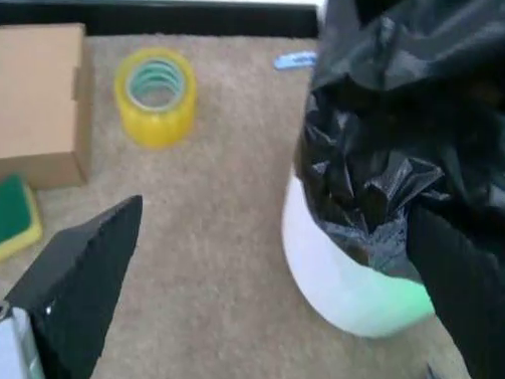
The tape roll at pixel (156, 84) — how wide is it in reality, in cm? A rough figure will do.
11
nearer the camera? the round white plastic trash bin at pixel (365, 302) or the tape roll at pixel (156, 84)
round white plastic trash bin
how far the tape roll at pixel (156, 84) from the round white plastic trash bin at pixel (365, 302)
Use cm. A rough figure will do.
38
